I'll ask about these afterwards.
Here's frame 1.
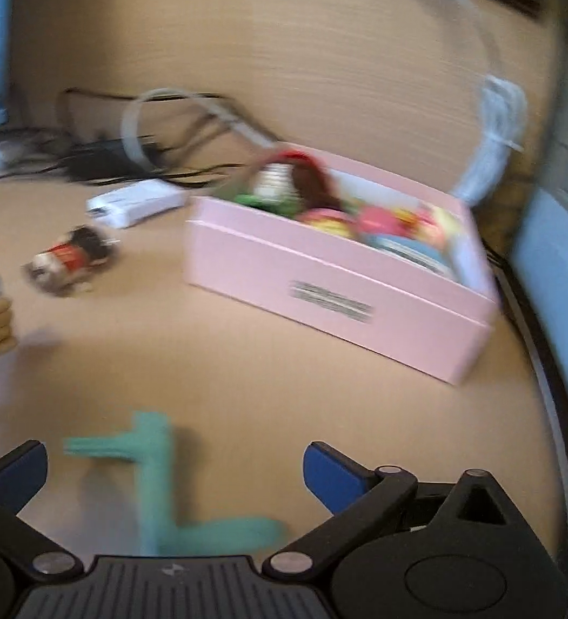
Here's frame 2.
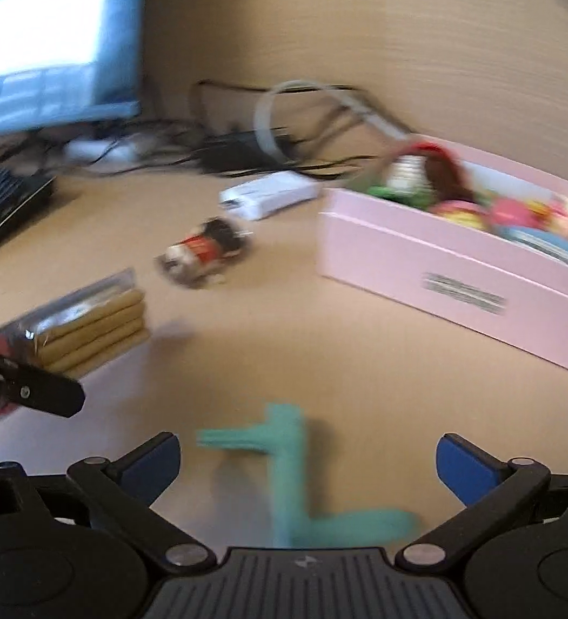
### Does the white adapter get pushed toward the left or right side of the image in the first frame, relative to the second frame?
Left.

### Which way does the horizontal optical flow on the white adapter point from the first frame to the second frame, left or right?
Right.

